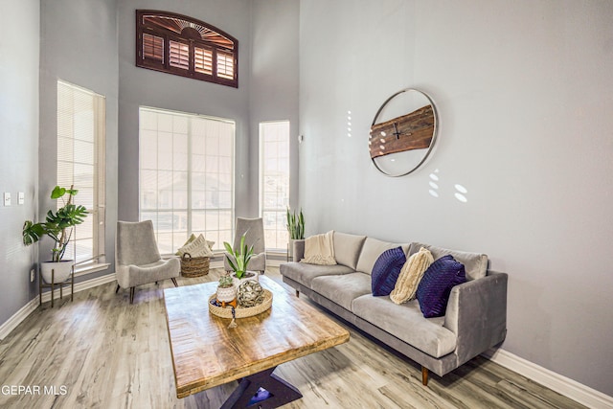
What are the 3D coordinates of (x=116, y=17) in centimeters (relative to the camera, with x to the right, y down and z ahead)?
(-290, -285, 443)

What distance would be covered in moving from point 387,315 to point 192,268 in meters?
3.37

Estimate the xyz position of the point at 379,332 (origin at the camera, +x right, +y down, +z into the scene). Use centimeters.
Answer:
(56, 99, 223)

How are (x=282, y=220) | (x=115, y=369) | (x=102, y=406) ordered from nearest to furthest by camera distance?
(x=102, y=406) → (x=115, y=369) → (x=282, y=220)

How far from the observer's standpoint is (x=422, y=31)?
283 centimetres

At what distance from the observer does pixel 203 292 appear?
8.33 ft

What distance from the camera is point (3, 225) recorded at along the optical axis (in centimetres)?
262

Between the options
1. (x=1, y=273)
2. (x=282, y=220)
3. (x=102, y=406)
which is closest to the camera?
(x=102, y=406)

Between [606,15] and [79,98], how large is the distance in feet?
17.4

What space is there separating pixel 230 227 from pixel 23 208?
2.90 metres

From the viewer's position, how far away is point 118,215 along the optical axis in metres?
4.48

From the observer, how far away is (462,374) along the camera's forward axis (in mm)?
2072

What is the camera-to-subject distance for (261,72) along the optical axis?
543 centimetres

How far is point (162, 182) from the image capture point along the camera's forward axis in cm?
486

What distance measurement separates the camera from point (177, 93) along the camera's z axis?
16.1 feet

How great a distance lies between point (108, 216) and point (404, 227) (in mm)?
4106

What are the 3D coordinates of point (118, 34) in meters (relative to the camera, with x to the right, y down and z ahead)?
(-2.88, -2.60, 4.45)

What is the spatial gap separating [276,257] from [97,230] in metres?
2.76

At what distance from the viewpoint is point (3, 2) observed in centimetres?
256

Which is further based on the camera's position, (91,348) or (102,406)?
(91,348)

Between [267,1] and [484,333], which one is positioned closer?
[484,333]

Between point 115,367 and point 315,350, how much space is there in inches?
62.8

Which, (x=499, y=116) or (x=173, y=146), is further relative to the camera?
(x=173, y=146)
